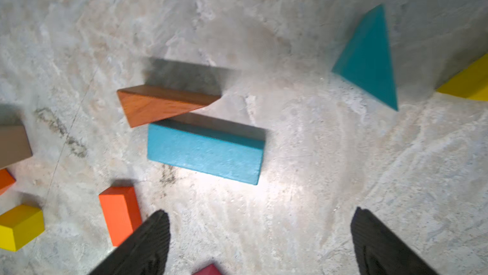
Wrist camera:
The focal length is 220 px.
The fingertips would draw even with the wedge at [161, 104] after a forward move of 0.071 metres.
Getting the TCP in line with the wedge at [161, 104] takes 0.067 metres to the left and 0.029 metres up.
